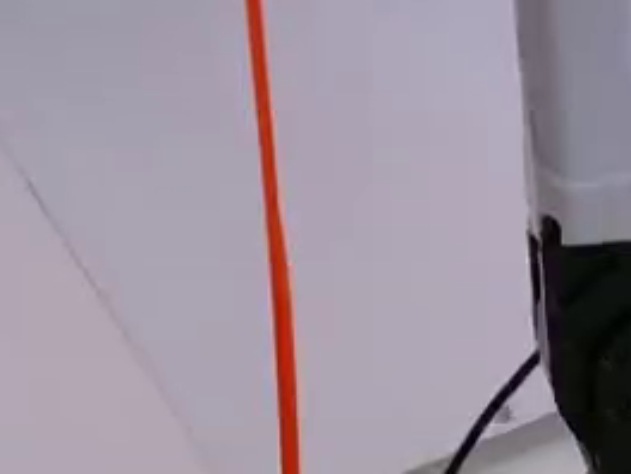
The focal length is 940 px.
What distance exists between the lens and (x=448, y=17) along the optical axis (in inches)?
31.62

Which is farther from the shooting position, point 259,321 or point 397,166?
point 259,321

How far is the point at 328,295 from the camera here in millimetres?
894

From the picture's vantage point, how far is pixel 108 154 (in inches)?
33.45

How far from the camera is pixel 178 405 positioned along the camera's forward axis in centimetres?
93.7

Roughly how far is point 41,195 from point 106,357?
160mm

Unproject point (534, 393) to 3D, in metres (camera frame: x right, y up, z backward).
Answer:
(0.218, -0.157, -0.927)

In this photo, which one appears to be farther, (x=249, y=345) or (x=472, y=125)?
(x=249, y=345)

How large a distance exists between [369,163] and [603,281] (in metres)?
0.60

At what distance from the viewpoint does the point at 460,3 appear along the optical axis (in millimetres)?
799

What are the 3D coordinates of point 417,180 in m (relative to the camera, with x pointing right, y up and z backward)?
(0.090, 0.048, -0.852)

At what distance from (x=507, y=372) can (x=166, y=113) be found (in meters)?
0.41

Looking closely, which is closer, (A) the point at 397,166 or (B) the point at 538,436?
(A) the point at 397,166

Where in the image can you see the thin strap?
[273,245]

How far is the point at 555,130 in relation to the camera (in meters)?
0.25

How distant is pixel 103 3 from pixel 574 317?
25.29 inches

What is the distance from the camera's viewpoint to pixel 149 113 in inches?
32.92

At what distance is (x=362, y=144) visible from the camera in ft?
2.76
